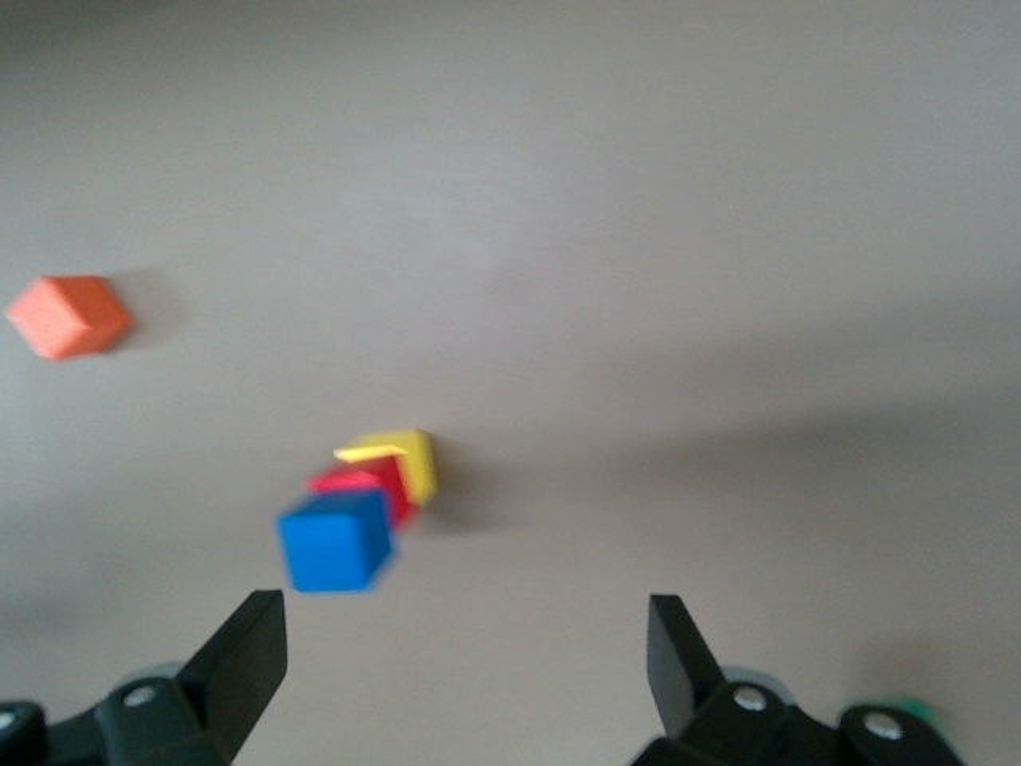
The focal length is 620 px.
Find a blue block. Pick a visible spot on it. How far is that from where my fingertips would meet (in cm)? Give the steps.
Where the fingertips would meet: pixel (473, 610), depth ≈ 16.4 cm
Blue block: pixel (335, 538), depth ≈ 34.9 cm
Forward = object depth − fingertip depth = 34.9 − 16.4 = 18.5 cm
Right of the fingertips ≈ -9.0 cm
Down from the fingertips ≈ 2.7 cm
Straight-line distance = √(forward² + right² + down²) = √(18.5² + (-9.0)² + 2.7²) = 20.7 cm
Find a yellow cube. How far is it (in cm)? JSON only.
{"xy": [412, 447], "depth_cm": 46.7}
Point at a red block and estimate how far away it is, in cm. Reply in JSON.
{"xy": [380, 471], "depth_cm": 41.1}
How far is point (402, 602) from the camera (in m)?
0.53
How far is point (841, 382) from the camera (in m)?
0.43
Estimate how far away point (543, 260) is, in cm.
45.2
